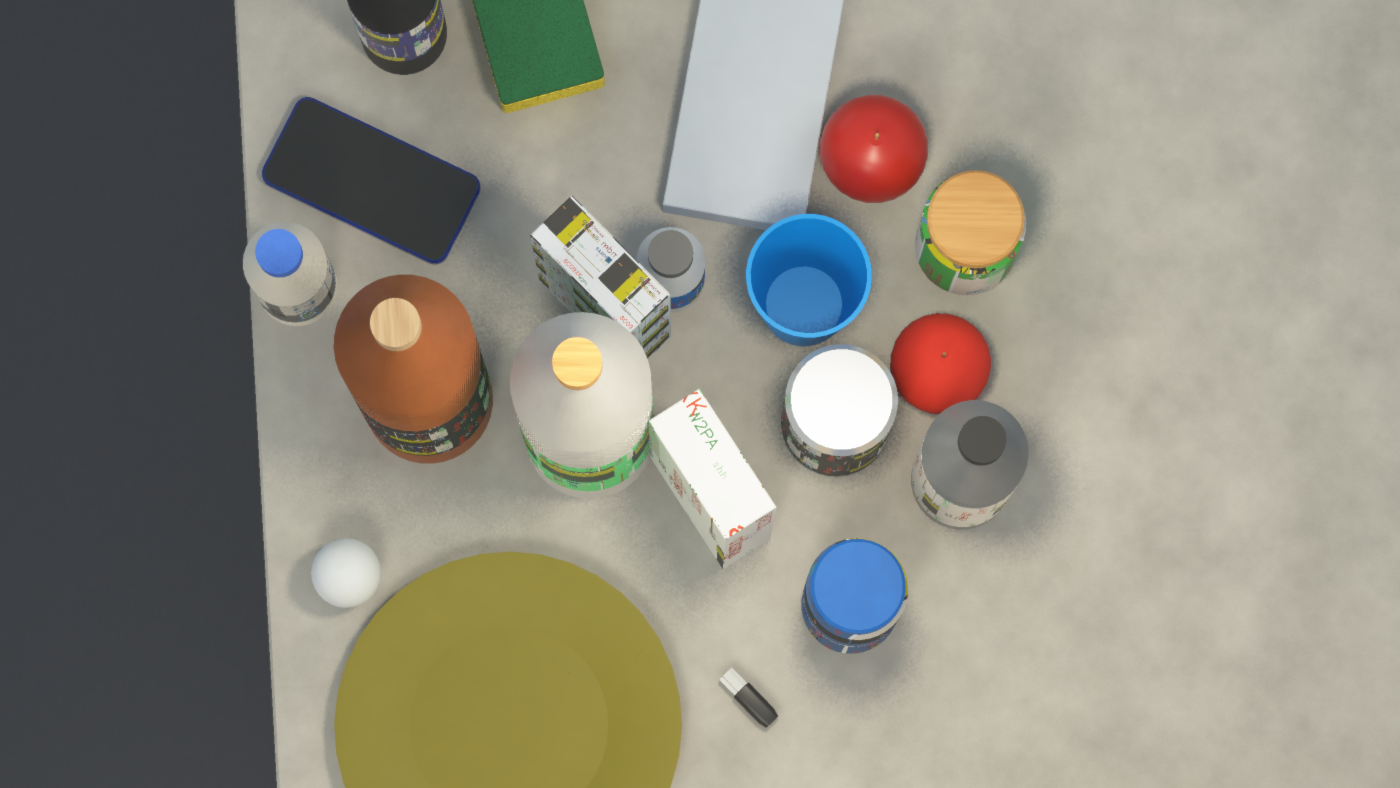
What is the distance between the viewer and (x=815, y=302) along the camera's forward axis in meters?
2.66

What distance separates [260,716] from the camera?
11.352ft

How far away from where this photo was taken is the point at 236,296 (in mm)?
3517

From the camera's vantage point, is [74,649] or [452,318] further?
[74,649]

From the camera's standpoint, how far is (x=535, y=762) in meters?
2.61

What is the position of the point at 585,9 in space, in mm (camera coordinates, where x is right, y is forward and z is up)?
(-78, 2662, 263)

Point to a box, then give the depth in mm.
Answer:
(600,275), 2499 mm

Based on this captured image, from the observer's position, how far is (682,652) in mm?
2628

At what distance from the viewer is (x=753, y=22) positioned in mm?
2666

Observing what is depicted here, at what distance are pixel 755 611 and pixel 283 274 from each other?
0.39 meters

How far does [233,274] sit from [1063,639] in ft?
3.76

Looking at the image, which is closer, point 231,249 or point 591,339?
point 591,339

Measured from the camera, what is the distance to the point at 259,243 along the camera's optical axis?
253.9 cm

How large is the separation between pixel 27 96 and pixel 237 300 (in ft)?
0.89

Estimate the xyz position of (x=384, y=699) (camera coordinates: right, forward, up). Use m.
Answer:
(-0.212, 2.612, -0.205)

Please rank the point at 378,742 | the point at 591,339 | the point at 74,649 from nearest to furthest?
the point at 591,339 → the point at 378,742 → the point at 74,649

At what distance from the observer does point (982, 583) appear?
2.64 m

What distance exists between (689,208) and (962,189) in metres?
0.20
